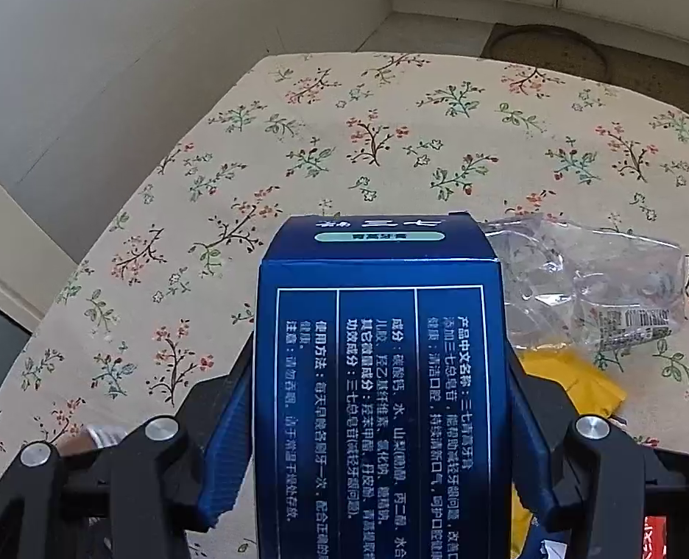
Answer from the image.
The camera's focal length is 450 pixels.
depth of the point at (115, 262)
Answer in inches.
13.4
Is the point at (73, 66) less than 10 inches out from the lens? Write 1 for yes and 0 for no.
0
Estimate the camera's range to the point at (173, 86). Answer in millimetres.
528
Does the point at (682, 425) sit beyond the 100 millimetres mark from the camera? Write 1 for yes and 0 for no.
1
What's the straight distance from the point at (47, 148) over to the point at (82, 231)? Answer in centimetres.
11.3
